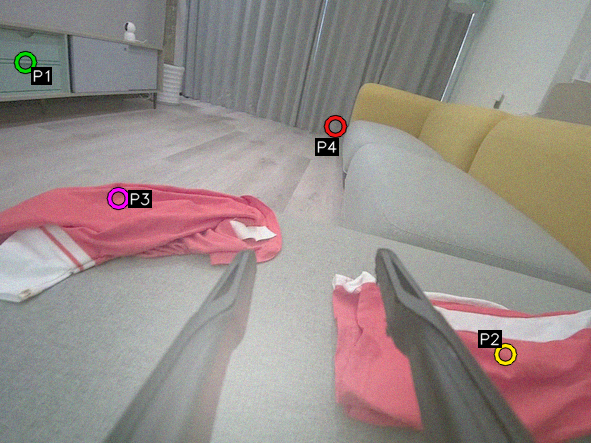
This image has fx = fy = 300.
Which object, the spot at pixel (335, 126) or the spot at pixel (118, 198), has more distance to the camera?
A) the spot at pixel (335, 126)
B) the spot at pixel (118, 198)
A) the spot at pixel (335, 126)
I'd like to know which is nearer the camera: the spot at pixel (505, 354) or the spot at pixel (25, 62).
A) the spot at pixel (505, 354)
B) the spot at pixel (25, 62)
A) the spot at pixel (505, 354)
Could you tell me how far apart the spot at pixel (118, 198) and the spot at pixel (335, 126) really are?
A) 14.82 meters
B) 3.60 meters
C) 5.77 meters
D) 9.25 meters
B) 3.60 meters
